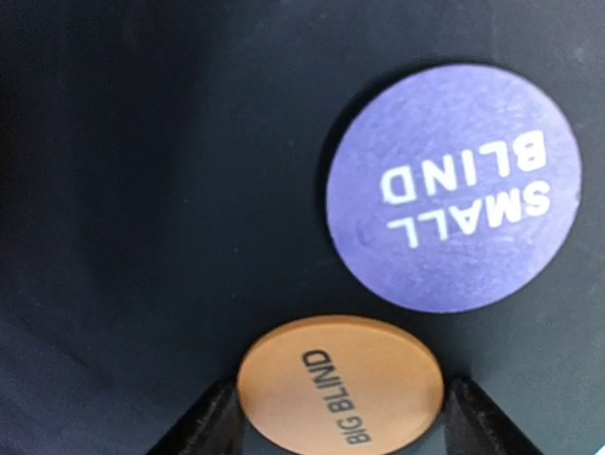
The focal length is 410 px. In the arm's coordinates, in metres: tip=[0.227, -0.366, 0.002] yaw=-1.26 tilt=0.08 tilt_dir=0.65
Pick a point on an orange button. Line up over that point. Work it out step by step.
Orange button: at (337, 388)
Where the gripper would land: (344, 401)
Offset right in the image: about -0.001 m
Offset up in the image: about 0.010 m
Image right, in the arm's axes = (cos(yaw), sin(yaw)) = (cos(-1.26), sin(-1.26)) = (0.306, -0.952)
Image up, in the arm's axes = (-sin(yaw), cos(yaw)) = (0.952, 0.306)
Move = offset right * image right + offset up * image up = -0.001 * (0.306, -0.952) + 0.010 * (0.952, 0.306) = (0.009, 0.004) m
Goal = tip + move = (0.227, -0.366) + (0.009, 0.004) = (0.236, -0.362) m
Distance to move = sqrt(0.009^2 + 0.004^2) = 0.010 m
Lined up to begin with (within 0.02 m)? 0.010 < 0.02, so yes
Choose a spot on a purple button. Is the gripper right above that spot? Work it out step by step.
Purple button: at (456, 179)
Where the gripper would land: (344, 401)
Offset right in the image: about 0.020 m
Offset up in the image: about 0.059 m
Image right, in the arm's axes = (cos(yaw), sin(yaw)) = (cos(-1.26), sin(-1.26)) = (0.306, -0.952)
Image up, in the arm's axes = (-sin(yaw), cos(yaw)) = (0.952, 0.306)
Move = offset right * image right + offset up * image up = 0.020 * (0.306, -0.952) + 0.059 * (0.952, 0.306) = (0.062, -0.001) m
Goal = tip + move = (0.227, -0.366) + (0.062, -0.001) = (0.289, -0.367) m
Distance to move = sqrt(0.062^2 + (-0.001)^2) = 0.062 m
Lined up (within 0.02 m)? 0.062 >= 0.02, so no
